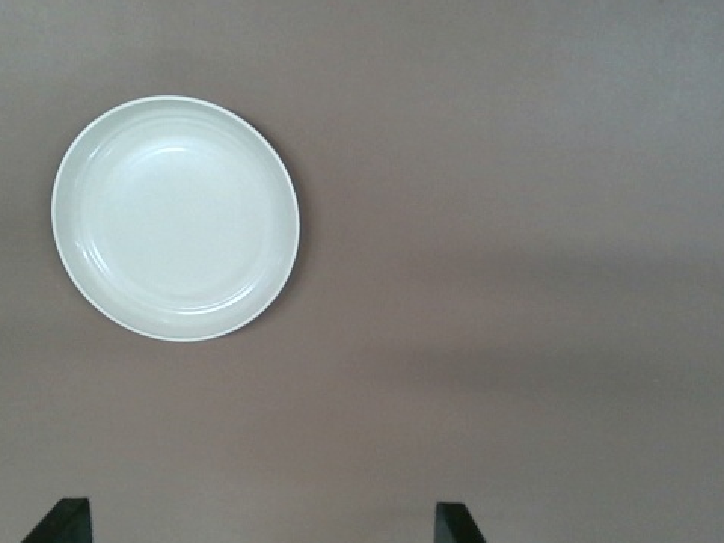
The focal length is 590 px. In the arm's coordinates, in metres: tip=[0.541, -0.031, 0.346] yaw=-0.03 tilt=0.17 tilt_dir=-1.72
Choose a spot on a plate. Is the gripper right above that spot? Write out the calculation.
Plate: at (177, 213)
Where the gripper would land: (298, 257)
Offset right in the picture ≈ -0.099 m
Offset up in the picture ≈ 0.039 m
Picture right, in the arm's axes = (cos(yaw), sin(yaw)) = (cos(-0.03), sin(-0.03)) = (1.000, -0.030)
Picture up, in the arm's axes = (-sin(yaw), cos(yaw)) = (0.030, 1.000)
Move = offset right × picture right + offset up × picture up = -0.099 × (1.000, -0.030) + 0.039 × (0.030, 1.000) = (-0.098, 0.042) m
Goal = tip + move = (0.541, -0.031) + (-0.098, 0.042) = (0.443, 0.011) m
Length of the move = √((-0.098)² + 0.042²) = 0.107 m
Lined up (within 0.02 m)? 0.107 ≥ 0.02, so no
